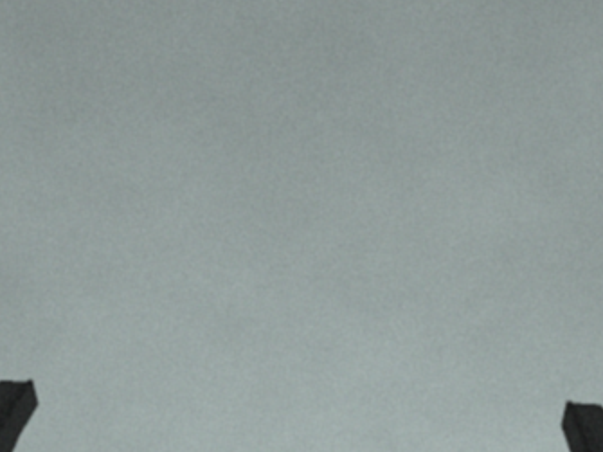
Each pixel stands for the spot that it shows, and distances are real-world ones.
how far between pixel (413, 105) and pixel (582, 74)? 4.9 cm
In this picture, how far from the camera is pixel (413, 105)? 21.0 cm
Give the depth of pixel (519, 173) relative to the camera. 21.8 cm
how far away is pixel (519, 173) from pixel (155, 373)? 15.1 cm
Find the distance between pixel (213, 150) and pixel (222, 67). 2.6 cm
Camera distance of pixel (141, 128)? 21.9 cm
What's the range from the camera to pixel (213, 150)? 22.1 cm
